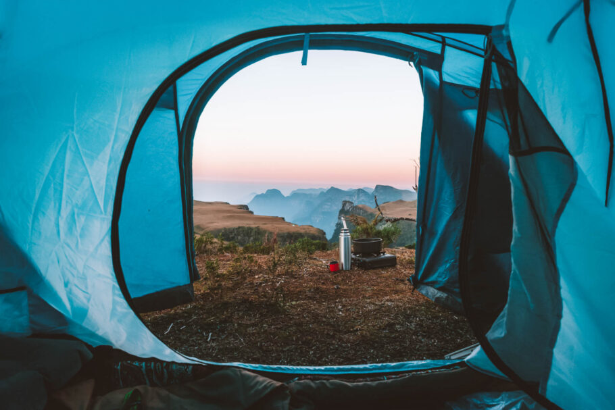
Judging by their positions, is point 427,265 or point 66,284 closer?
point 66,284

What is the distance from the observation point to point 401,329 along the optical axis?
7.62 ft

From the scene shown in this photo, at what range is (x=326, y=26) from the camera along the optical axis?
165 centimetres

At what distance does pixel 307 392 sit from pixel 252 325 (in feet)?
3.57

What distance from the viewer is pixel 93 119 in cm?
166

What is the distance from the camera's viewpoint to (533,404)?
4.36ft

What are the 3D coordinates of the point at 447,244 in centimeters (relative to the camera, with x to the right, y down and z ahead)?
(119, 33, 273)

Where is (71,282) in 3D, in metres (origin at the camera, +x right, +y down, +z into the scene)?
(-1.22, 0.40, 1.67)

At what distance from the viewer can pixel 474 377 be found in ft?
4.94

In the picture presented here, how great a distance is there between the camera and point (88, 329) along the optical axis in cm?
167

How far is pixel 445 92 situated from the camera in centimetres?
265

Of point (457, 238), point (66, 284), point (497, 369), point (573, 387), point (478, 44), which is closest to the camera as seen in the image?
point (573, 387)

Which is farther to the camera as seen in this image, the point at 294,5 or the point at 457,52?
the point at 457,52

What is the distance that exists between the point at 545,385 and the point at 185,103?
2.98m

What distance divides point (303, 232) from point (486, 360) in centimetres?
648

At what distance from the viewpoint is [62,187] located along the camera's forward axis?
1655 mm

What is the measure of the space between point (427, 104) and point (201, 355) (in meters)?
2.58

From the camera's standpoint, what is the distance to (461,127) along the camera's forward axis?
261cm

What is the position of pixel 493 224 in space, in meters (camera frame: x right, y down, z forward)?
(1.34, 0.14, 2.32)

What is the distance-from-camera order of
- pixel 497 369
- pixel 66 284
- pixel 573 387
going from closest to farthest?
pixel 573 387
pixel 497 369
pixel 66 284

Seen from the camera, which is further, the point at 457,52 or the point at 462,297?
the point at 457,52

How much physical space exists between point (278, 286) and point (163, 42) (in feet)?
7.75

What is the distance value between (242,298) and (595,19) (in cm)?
289
